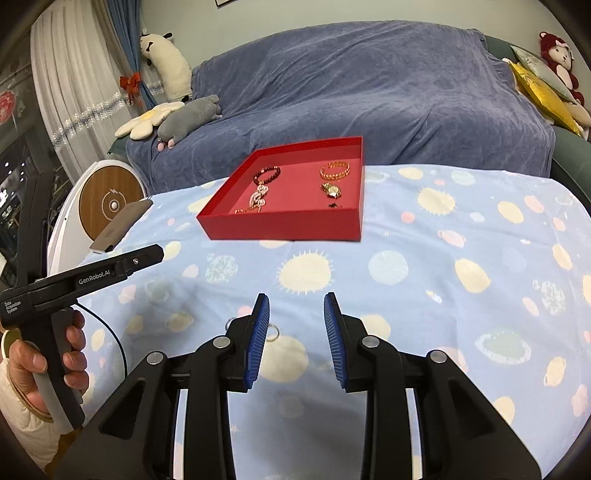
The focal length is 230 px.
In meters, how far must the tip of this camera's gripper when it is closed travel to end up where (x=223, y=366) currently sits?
0.07

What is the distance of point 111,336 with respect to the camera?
0.24m

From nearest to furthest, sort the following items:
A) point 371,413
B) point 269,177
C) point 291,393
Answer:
1. point 371,413
2. point 291,393
3. point 269,177

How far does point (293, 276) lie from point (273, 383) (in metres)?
0.13

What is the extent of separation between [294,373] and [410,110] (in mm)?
881

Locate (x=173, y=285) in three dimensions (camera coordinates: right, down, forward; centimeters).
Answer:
(-18.1, 6.8, 29.7)

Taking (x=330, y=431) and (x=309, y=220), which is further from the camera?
(x=309, y=220)

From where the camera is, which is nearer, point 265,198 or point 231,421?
point 231,421

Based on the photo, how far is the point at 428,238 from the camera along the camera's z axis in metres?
0.25

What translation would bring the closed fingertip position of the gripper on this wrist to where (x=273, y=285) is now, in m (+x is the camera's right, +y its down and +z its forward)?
(-0.027, 0.017, 0.131)

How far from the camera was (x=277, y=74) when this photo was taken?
1.02m

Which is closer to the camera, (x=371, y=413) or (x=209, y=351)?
(x=371, y=413)

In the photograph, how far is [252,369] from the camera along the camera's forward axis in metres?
0.07

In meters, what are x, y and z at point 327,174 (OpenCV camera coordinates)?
(0.060, -0.121, 0.411)

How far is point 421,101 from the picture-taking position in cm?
70.3

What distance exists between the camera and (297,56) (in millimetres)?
952

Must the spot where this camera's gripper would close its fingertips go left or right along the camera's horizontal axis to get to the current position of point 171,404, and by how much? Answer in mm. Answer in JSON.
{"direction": "left", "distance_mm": 44}

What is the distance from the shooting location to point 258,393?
0.557ft

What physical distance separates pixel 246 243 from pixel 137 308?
0.681 feet

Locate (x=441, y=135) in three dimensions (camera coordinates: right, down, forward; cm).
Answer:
(52.4, -37.4, 63.2)

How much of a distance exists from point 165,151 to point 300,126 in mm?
797

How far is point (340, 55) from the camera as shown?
89.1cm

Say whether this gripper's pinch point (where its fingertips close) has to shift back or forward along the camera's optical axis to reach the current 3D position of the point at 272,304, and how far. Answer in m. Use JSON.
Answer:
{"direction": "forward", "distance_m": 0.112}

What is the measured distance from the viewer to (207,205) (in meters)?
0.35

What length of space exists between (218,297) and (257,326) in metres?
0.19

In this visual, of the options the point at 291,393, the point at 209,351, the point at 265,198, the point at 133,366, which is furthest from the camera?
the point at 265,198

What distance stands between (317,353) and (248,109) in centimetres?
129.3
